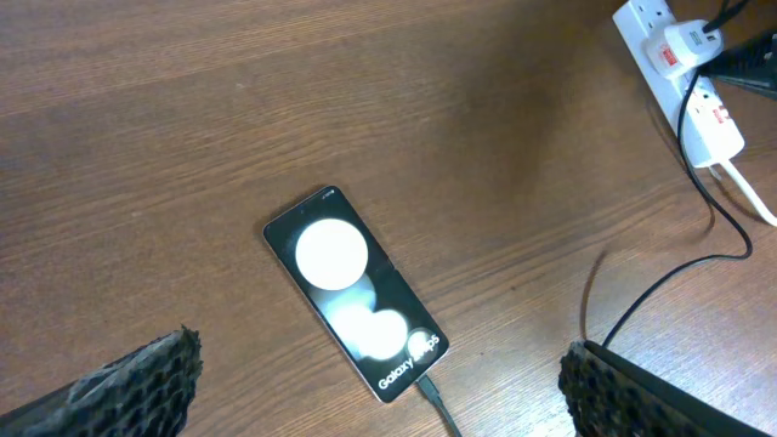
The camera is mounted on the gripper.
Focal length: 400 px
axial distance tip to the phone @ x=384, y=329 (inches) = 6.7
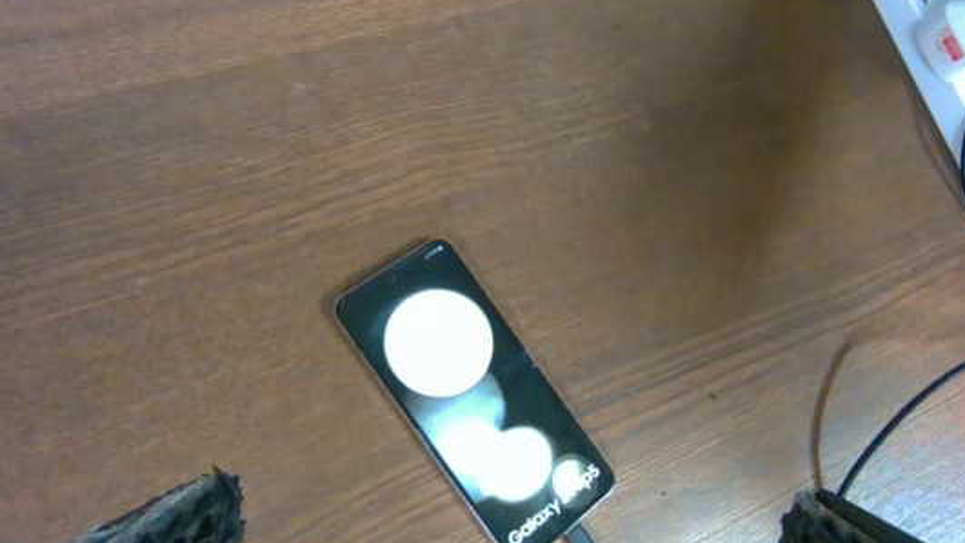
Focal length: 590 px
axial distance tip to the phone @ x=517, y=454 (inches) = 6.8
